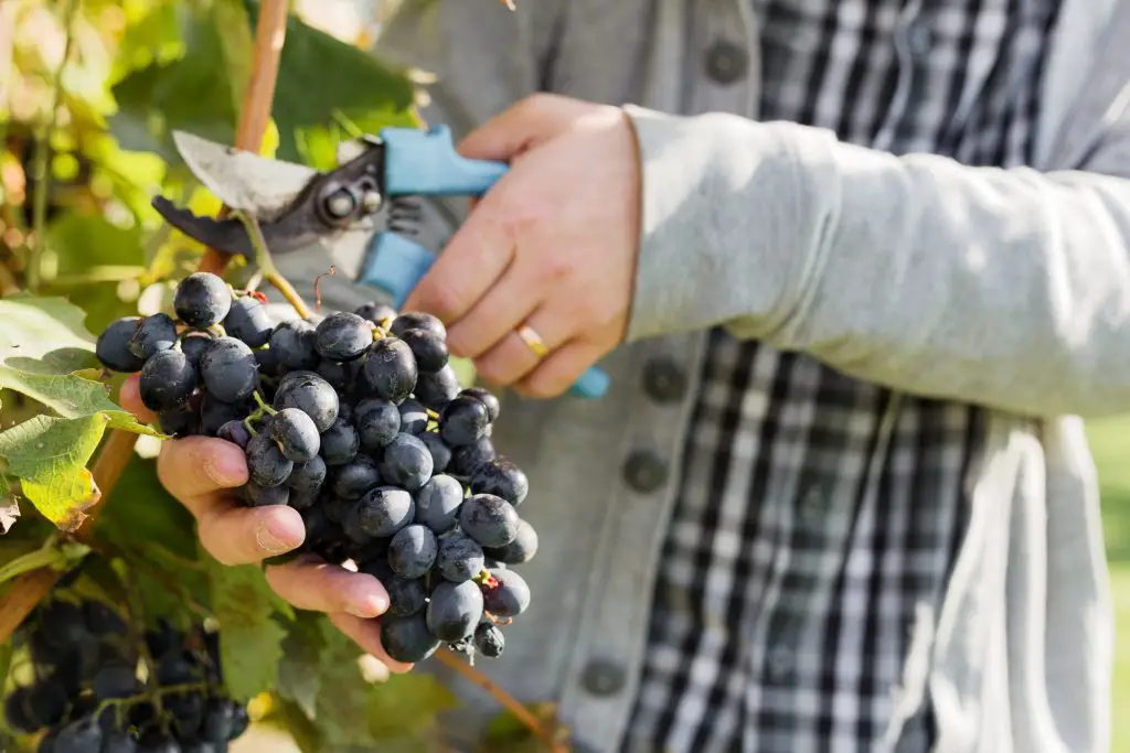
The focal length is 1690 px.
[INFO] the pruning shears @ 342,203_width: 2 inches
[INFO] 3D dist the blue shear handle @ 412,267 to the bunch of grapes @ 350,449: 6 inches
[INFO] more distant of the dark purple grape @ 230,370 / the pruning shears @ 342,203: The pruning shears
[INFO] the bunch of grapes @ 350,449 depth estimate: 22 inches
